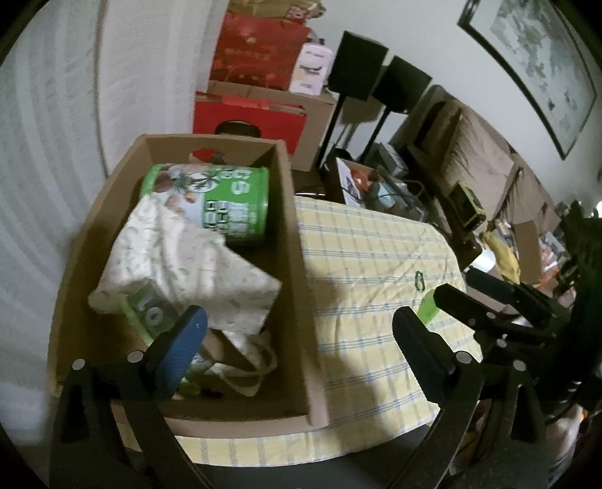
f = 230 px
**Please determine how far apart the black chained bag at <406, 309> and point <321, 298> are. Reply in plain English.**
I can't answer that: there isn't a black chained bag in the photo.

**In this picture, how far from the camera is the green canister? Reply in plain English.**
The range from the camera to the green canister is 23.0 centimeters.

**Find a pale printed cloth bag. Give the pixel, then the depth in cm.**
<181, 263>, 18.8 centimeters

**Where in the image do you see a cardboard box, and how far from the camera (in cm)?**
<289, 244>, 21.8 centimeters

